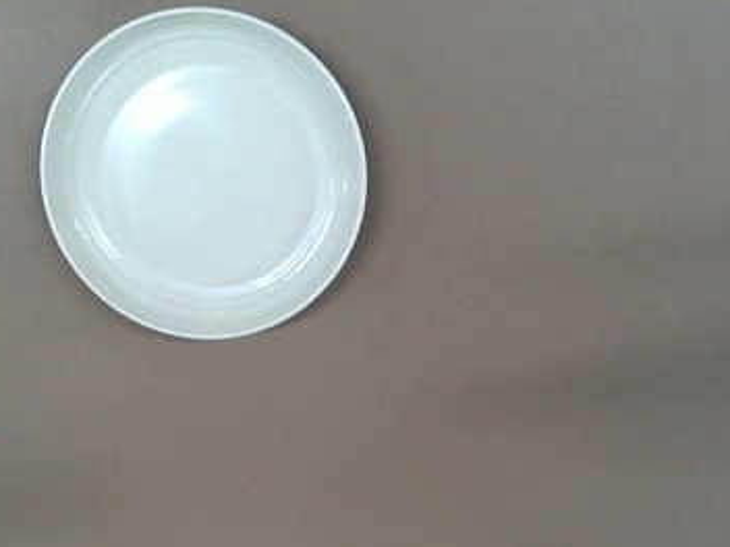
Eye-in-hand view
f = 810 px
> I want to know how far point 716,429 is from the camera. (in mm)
Estimated at 566mm.
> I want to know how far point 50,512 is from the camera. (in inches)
Somewhere near 21.9in.
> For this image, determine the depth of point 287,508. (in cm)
56.3cm.
